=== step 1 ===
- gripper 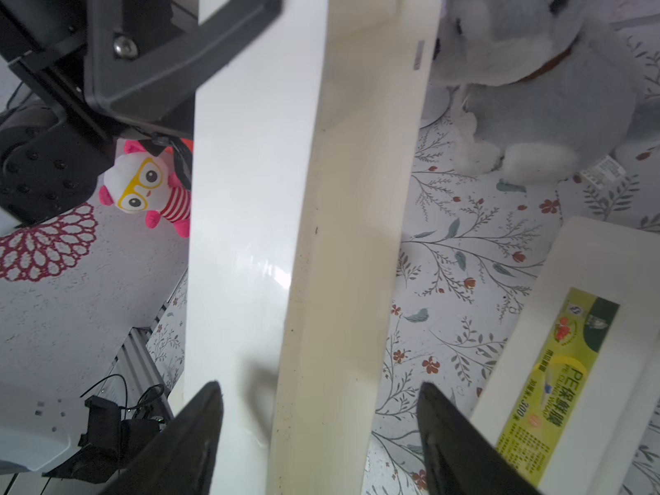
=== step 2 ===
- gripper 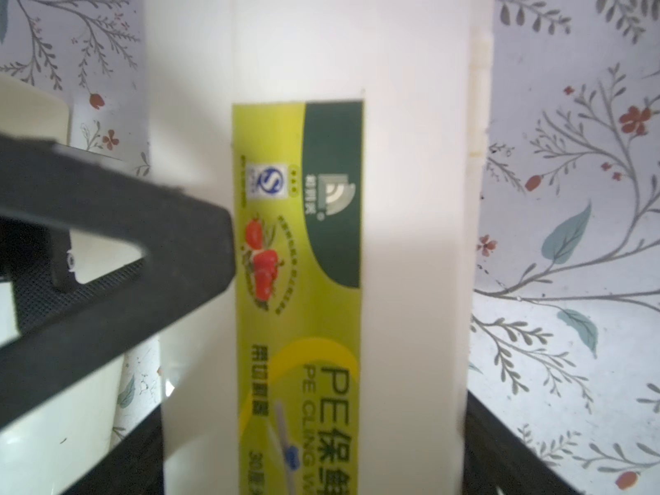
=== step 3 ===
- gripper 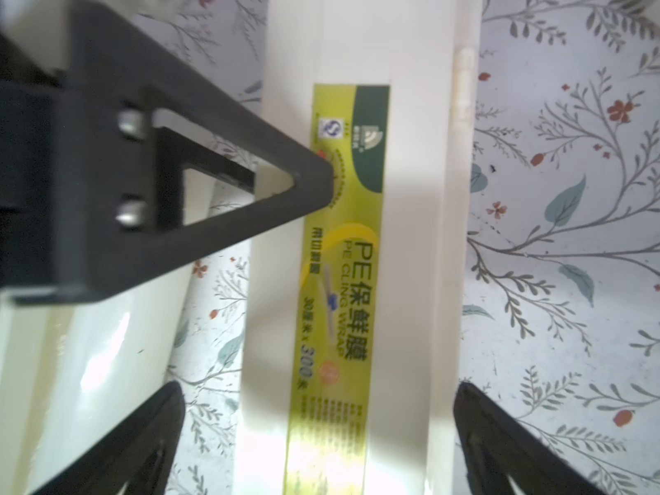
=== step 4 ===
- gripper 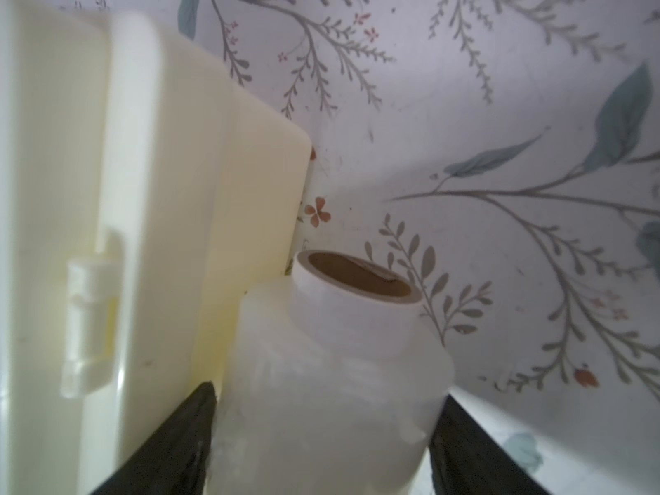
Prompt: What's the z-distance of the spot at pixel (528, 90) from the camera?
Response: approx. 0.093 meters

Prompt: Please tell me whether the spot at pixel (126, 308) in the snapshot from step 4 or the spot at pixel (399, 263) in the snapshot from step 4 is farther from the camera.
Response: the spot at pixel (399, 263) in the snapshot from step 4

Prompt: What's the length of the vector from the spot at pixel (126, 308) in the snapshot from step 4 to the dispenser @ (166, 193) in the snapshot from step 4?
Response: approx. 0.026 meters

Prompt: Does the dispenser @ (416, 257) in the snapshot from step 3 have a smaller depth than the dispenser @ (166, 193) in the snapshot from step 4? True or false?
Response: false

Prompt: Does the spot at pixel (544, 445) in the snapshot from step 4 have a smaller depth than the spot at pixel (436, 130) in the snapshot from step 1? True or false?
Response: true

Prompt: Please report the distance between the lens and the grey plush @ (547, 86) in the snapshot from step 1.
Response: approx. 0.238 meters

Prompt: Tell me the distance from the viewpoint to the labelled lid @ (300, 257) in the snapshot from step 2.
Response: approx. 0.070 meters

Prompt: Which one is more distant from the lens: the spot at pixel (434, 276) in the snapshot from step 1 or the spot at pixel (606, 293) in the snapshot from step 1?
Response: the spot at pixel (434, 276) in the snapshot from step 1

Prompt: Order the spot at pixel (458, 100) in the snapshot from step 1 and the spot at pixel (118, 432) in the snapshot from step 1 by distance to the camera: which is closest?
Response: the spot at pixel (458, 100) in the snapshot from step 1

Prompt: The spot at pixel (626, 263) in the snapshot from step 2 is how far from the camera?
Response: approx. 0.145 meters

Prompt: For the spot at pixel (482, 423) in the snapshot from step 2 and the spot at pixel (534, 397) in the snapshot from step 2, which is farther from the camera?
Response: the spot at pixel (534, 397) in the snapshot from step 2

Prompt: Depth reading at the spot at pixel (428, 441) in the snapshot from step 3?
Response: approx. 0.104 meters

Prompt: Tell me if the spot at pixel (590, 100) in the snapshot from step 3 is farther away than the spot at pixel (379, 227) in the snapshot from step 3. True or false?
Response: true

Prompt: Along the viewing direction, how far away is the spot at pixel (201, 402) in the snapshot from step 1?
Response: approx. 0.082 meters

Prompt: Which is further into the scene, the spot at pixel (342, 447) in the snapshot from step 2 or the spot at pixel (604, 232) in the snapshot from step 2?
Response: the spot at pixel (604, 232) in the snapshot from step 2

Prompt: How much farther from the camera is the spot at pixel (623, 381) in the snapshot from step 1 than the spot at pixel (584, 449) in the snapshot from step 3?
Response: 0.052 meters

